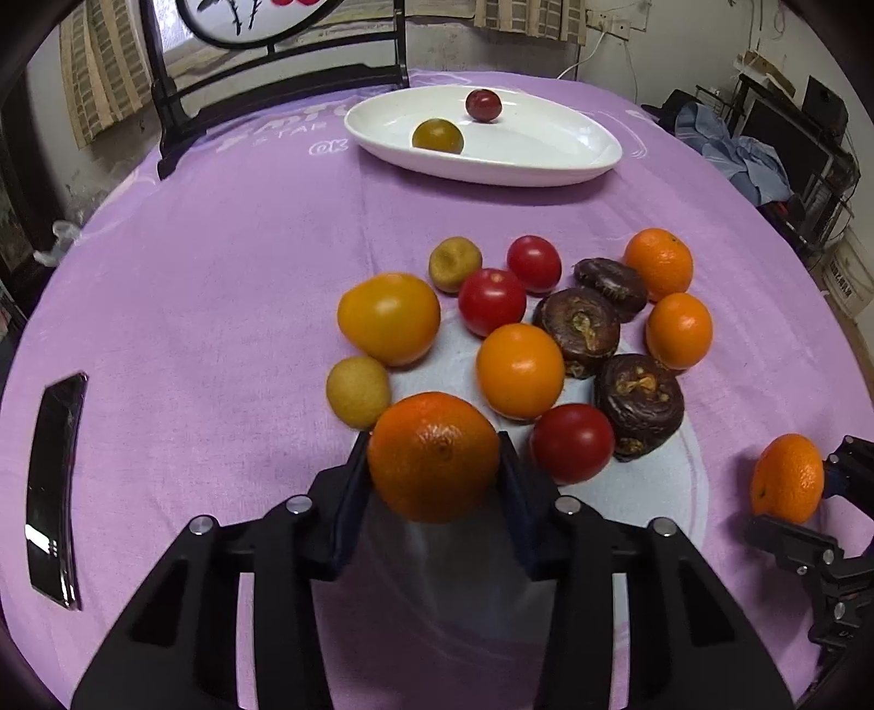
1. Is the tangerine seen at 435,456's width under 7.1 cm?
Yes
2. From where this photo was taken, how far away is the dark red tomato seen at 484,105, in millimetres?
273 mm
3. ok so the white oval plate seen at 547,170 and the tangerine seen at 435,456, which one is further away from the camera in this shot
The white oval plate
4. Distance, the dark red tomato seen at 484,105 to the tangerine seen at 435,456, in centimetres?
34.8 cm
